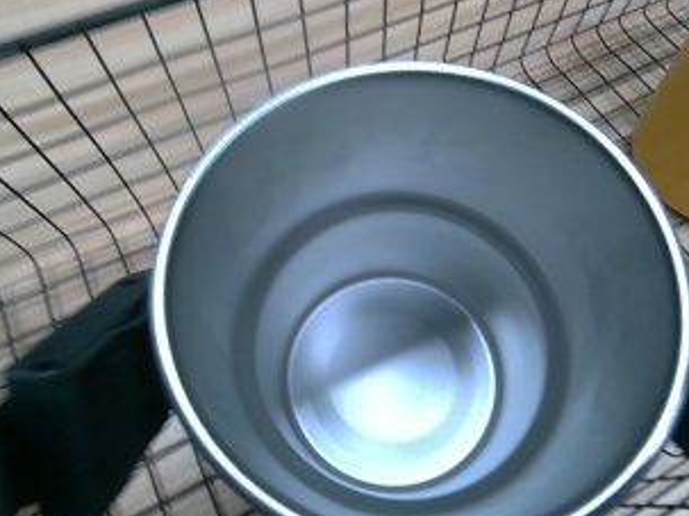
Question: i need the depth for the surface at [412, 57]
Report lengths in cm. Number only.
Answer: 20.6

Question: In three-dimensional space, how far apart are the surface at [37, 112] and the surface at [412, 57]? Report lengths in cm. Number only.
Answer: 15.2

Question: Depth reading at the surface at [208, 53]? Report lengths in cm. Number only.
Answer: 20.7

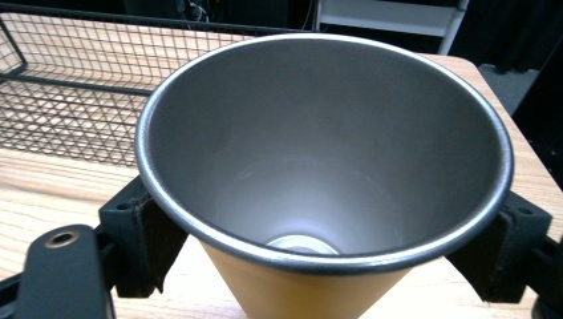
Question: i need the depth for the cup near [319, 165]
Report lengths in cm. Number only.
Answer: 11.9

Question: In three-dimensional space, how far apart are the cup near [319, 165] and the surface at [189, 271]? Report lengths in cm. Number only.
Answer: 11.5

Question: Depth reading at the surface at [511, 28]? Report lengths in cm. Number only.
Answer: 167.8

